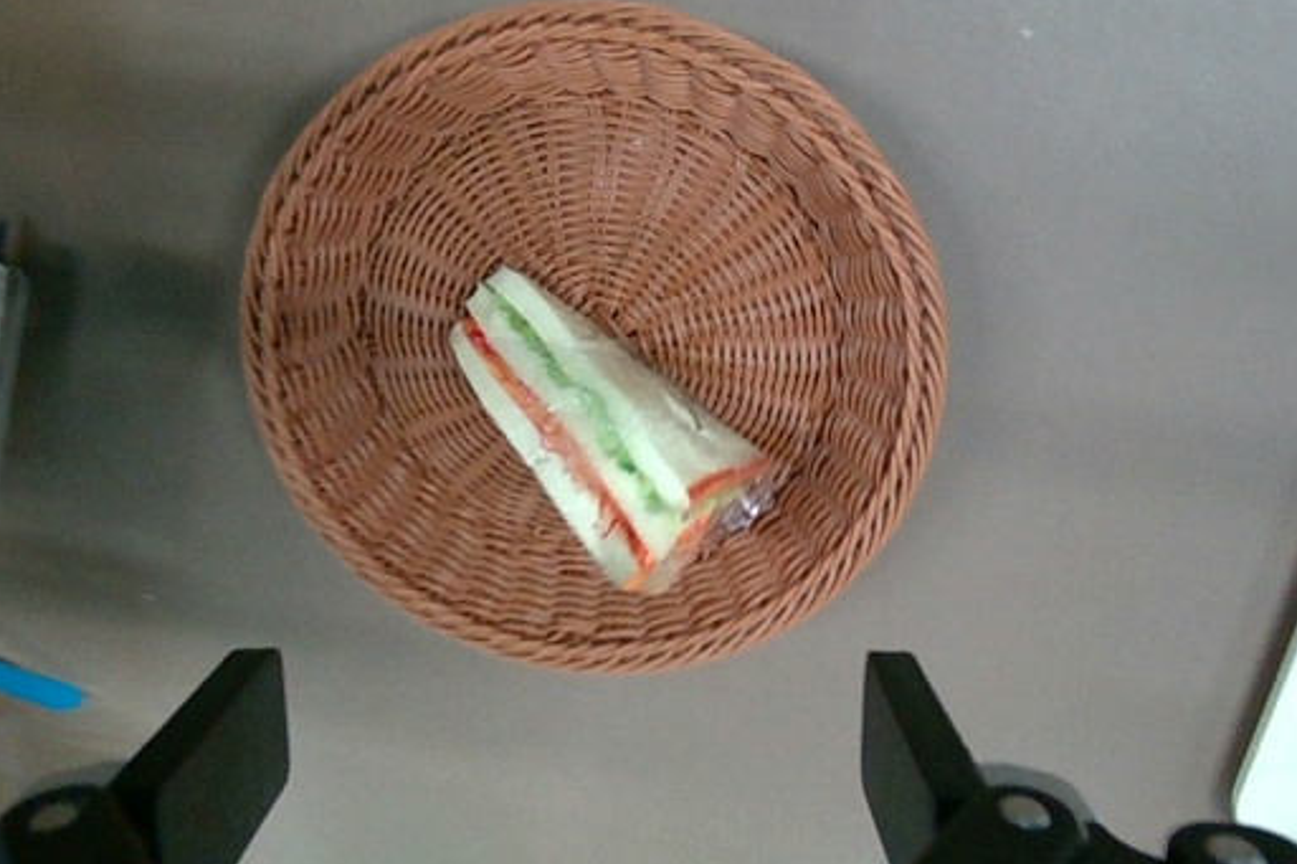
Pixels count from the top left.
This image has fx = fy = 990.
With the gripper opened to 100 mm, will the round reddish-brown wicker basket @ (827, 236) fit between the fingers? nope
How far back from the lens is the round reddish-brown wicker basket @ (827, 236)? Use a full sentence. The round reddish-brown wicker basket @ (827, 236) appears at a camera distance of 422 mm.
